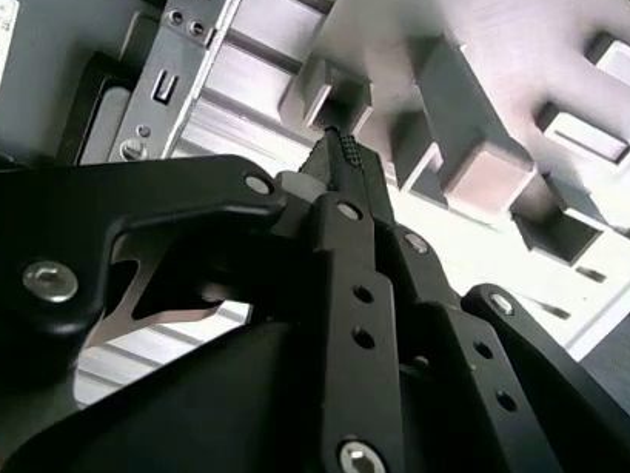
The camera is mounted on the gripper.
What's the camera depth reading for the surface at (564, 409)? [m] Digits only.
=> 0.103
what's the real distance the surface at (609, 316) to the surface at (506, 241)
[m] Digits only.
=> 0.112
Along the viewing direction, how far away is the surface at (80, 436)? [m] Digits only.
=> 0.064
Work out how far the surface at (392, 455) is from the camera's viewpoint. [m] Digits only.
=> 0.070
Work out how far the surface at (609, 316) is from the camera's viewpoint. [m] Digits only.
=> 0.466
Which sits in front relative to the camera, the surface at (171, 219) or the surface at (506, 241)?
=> surface at (171, 219)
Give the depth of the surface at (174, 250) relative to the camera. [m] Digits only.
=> 0.105
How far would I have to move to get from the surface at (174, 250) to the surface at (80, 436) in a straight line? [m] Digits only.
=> 0.045
